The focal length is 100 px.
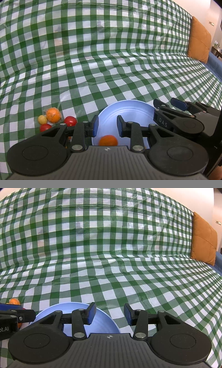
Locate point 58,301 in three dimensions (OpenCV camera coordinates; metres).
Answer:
(-0.138, 0.056, 0.246)

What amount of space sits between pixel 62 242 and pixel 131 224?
33.8 centimetres

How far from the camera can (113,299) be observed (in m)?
0.277

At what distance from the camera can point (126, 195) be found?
0.383m

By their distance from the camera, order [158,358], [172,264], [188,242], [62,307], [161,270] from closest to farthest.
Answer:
[158,358]
[62,307]
[161,270]
[172,264]
[188,242]

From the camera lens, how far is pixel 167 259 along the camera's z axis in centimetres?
51.1

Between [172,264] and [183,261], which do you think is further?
[183,261]

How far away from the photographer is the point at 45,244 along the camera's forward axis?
0.373 metres

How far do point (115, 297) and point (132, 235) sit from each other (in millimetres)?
352

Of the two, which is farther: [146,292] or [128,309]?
[146,292]

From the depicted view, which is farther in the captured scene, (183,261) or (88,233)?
(183,261)

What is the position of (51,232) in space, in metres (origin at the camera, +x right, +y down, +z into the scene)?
(-0.255, -0.210, 0.361)

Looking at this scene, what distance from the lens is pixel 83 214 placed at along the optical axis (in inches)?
14.87

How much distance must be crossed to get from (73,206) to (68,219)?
0.068m

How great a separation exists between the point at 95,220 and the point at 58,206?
18.2 centimetres

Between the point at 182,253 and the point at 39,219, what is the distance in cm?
92.7

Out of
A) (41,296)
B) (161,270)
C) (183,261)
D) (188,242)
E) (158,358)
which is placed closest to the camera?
(158,358)

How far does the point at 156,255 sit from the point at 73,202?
1.715 feet

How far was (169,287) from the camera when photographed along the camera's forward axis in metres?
0.326

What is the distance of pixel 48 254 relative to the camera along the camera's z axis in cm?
39.7

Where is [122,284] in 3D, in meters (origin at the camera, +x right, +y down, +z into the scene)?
(0.039, 0.012, 0.321)

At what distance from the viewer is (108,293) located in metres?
0.291

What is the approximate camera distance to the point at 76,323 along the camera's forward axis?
7.2 centimetres
